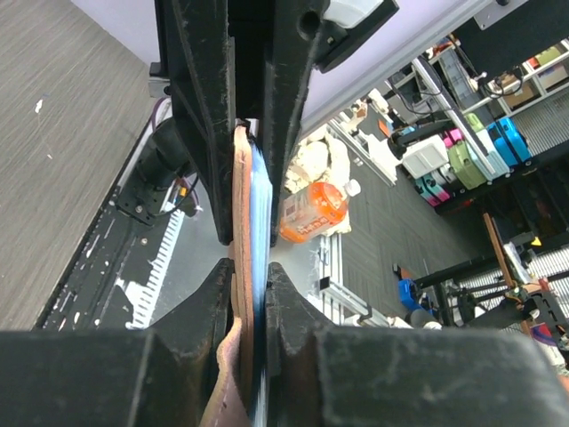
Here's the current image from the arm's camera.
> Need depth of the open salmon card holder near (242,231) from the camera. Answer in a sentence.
The open salmon card holder near (242,231) is at a depth of 10.7 centimetres.
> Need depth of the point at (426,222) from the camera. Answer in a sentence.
The point at (426,222) is at a depth of 458.2 centimetres.
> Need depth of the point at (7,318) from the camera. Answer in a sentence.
The point at (7,318) is at a depth of 40.5 centimetres.
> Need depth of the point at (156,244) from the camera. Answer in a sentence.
The point at (156,244) is at a depth of 60.4 centimetres.
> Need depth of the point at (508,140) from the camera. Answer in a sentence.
The point at (508,140) is at a depth of 434.6 centimetres.
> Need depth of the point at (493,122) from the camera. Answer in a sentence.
The point at (493,122) is at a depth of 450.7 centimetres.
